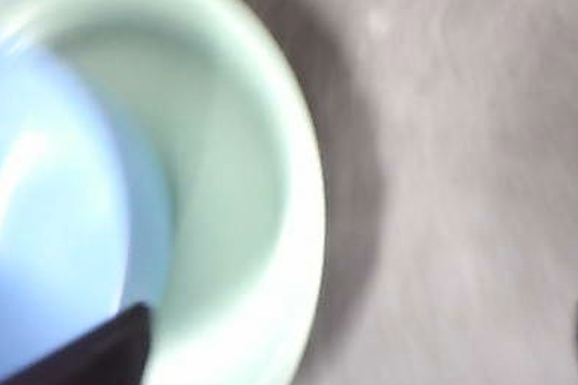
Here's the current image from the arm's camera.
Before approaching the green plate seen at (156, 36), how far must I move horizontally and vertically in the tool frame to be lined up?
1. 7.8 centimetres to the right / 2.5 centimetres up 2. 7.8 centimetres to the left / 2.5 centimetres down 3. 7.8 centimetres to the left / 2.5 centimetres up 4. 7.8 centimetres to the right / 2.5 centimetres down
3
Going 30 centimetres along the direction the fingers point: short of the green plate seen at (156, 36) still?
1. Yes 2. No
2
